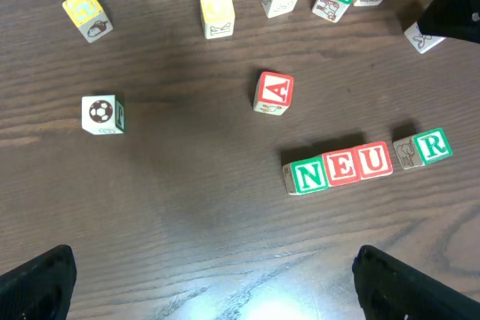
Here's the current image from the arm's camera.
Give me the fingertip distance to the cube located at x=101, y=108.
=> roughly 8.1 inches
